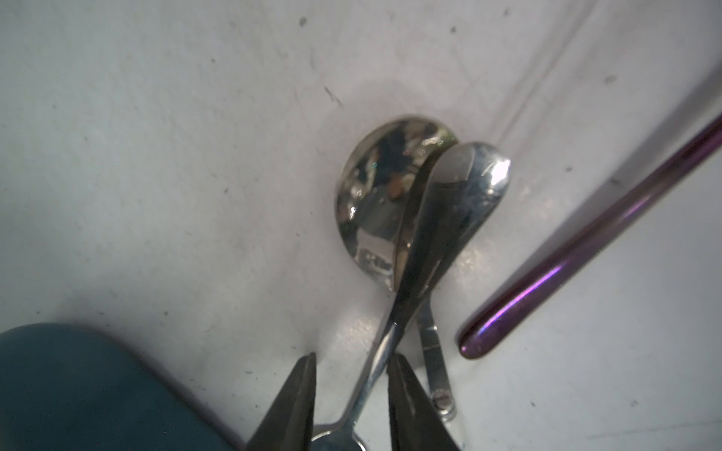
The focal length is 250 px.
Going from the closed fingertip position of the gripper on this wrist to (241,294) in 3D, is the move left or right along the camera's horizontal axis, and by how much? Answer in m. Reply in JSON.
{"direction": "left", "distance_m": 0.041}

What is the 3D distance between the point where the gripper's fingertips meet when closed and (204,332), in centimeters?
6.1

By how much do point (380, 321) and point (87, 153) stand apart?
0.111 m

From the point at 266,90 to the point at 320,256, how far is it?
0.160 ft

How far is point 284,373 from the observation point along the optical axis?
0.340ft

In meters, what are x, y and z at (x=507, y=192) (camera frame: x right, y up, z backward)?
(0.044, 0.009, -0.070)

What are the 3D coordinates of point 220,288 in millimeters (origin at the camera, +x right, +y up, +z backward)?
(-48, -22, -94)

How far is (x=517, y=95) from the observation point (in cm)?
6.2

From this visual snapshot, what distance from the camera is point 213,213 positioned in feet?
0.276

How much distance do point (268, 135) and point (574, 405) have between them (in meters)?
0.135

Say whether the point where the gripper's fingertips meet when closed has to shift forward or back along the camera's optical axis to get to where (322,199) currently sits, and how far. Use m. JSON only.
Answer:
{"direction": "back", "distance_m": 0.018}

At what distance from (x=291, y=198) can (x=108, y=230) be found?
2.83 inches

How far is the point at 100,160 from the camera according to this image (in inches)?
3.28

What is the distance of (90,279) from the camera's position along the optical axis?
0.101 m

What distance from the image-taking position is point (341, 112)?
0.069 m

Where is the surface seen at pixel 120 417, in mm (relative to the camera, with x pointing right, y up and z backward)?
(-83, -65, -91)

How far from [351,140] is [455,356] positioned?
7.8 cm

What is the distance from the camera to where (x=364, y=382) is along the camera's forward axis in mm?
99

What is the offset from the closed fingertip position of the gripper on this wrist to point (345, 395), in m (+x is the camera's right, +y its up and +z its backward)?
(-0.003, -0.014, -0.008)

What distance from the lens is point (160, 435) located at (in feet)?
0.319

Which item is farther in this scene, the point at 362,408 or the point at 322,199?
the point at 362,408

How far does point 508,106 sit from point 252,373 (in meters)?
0.125

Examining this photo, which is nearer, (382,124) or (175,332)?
(382,124)

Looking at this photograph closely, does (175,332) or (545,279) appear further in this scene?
(175,332)

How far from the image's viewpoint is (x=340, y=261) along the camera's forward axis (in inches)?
3.30
